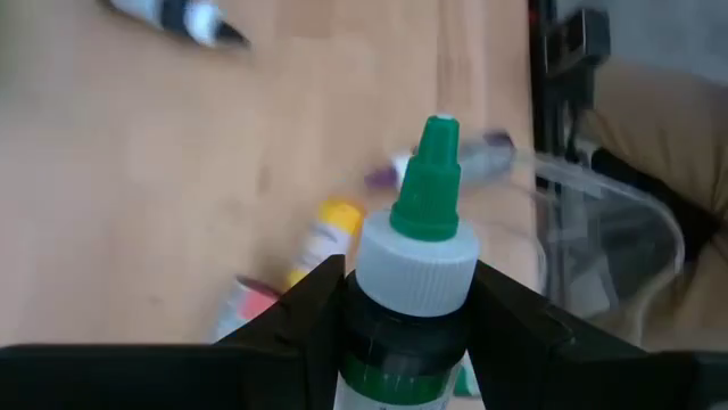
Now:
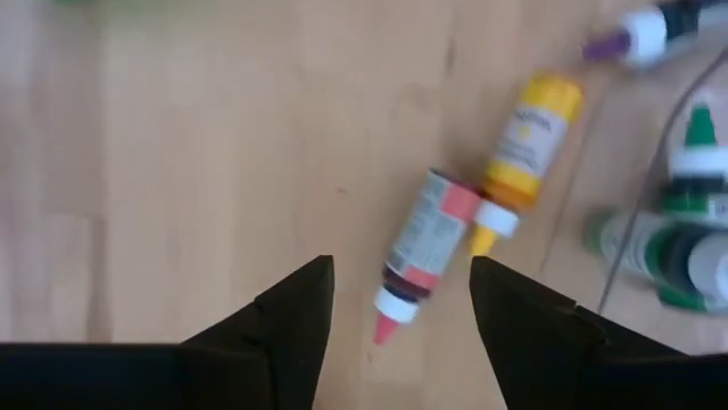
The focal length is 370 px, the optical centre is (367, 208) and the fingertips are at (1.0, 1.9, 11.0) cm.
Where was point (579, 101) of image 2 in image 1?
[360, 220]
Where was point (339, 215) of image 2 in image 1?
[147, 323]
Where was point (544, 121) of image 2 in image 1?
[331, 235]
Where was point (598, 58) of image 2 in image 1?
[380, 184]
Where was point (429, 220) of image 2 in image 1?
[227, 324]
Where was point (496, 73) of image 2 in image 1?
[303, 189]
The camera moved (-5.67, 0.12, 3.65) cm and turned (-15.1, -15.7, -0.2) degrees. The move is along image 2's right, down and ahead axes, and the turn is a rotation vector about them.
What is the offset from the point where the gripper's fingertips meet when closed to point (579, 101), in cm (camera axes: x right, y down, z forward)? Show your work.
In image 1: (360, 220)
Lens distortion: small
Without the rotation = (360, 220) rotated by (15.1, 15.7, 0.2) degrees = (465, 119)
Parallax in x = 465 - 579 = -114 px
Pixels from centre = 465 - 367 = 98 px
Depth = (focal length * move right - pixels from centre * move ahead) / parallax = (370 * (-5.67) - 98 * 3.65) / (-114) = (-2097.9 - 357.7) / (-114) = -2455.6 / (-114) = 21.5 cm
Right of the camera: about 12.5 cm
Down from the camera: about -6.3 cm
Offset = (right, down, depth) - fingertips = (12.5, -6.3, 21.5) - (1.0, 1.9, 11.0) = (11.5, -8.2, 10.5) cm
Would closing now pinch that exact spot? no
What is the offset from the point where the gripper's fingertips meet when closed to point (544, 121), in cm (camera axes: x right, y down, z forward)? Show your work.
In image 1: (331, 235)
Lens distortion: small
Without the rotation = (331, 235) rotated by (15.1, 15.7, 0.2) degrees = (434, 136)
Parallax in x = 434 - 544 = -110 px
Pixels from centre = 434 - 367 = 67 px
Depth = (focal length * move right - pixels from centre * move ahead) / parallax = (370 * (-5.67) - 67 * 3.65) / (-110) = (-2097.9 - 244.55) / (-110) = -2342.45 / (-110) = 21.3 cm
Right of the camera = (x - centre x) * depth / focal length = (544 - 367) * 21.3 / 370 = 10.2 cm
Down from the camera = (y - centre y) * depth / focal length = (121 - 208) * 21.3 / 370 = -5.0 cm
Offset = (right, down, depth) - fingertips = (10.2, -5.0, 21.3) - (1.0, 1.9, 11.0) = (9.2, -6.9, 10.3) cm
Would closing now pinch that exact spot? no
